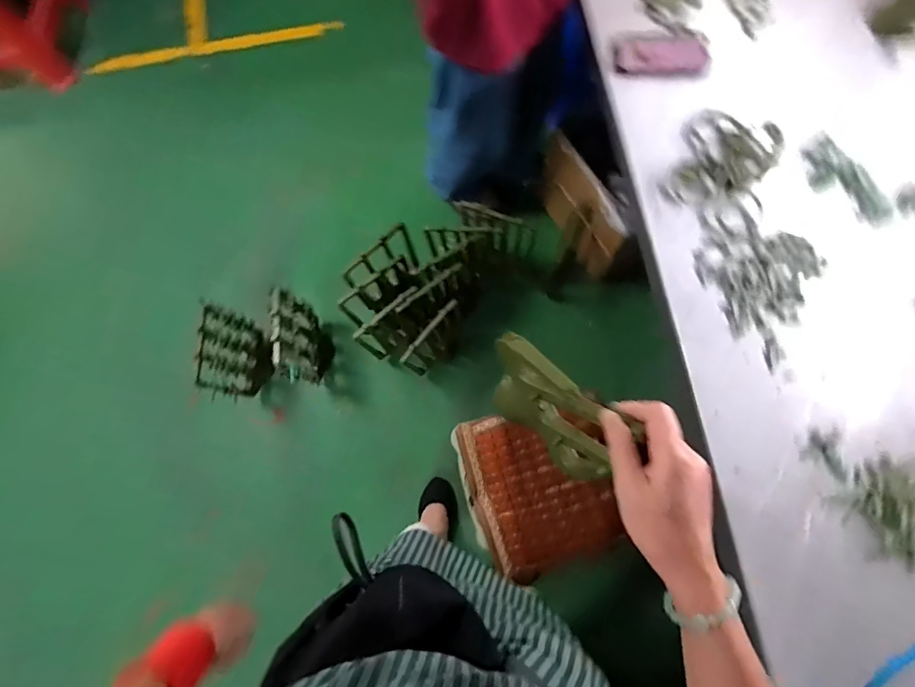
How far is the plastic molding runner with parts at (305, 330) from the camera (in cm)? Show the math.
Endpoints: (290, 291), (291, 381)
Physical size ≈ 25.1 cm
Size in the image = √((291 − 290)² + (381 − 291)²) = 90 px
Focal length ≈ 490 px
Depth = focal length × physical size ÷ size in the image = 490 × 25.1 ÷ 90 = 136.7 cm
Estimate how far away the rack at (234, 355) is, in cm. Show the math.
Endpoints: (232, 310), (233, 397)
Physical size ≈ 24.9 cm
Size in the image = √((233 − 232)² + (397 − 310)²) = 87 px
Depth = focal length × physical size ÷ size in the image = 490 × 24.9 ÷ 87 = 140.2 cm
